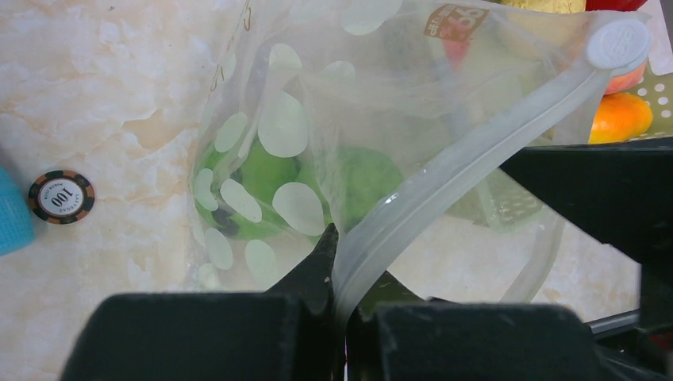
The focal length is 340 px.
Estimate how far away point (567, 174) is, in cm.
15.1
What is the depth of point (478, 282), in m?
0.362
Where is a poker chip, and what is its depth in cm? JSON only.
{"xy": [62, 196], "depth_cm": 24.9}
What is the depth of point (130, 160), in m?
0.265
